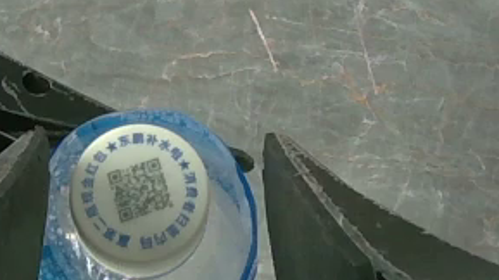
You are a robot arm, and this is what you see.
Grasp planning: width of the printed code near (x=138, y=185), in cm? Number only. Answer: 1.2
